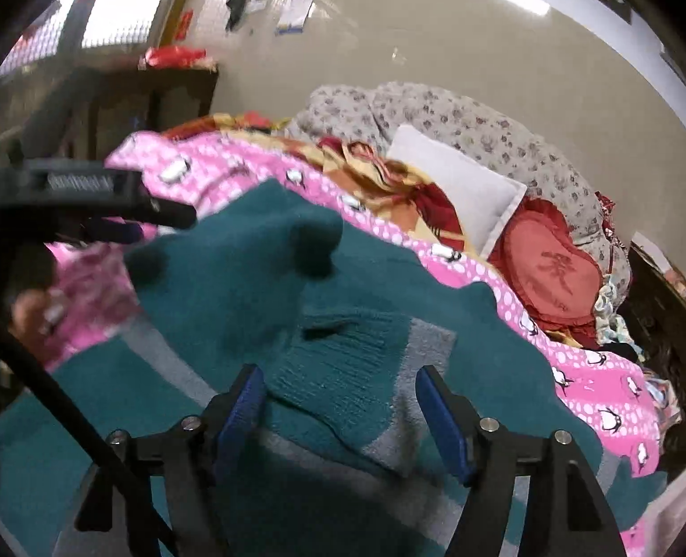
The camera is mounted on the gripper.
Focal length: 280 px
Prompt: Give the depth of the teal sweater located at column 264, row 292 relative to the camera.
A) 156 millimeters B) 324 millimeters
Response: A)

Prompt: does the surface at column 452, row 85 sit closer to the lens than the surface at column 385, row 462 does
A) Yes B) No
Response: B)

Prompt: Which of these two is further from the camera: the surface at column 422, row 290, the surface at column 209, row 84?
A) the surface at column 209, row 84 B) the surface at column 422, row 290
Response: A)

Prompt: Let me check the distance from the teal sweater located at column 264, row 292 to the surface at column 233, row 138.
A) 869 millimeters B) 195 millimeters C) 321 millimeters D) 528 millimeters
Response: D)

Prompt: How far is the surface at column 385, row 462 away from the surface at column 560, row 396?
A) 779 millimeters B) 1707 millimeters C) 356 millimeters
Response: C)

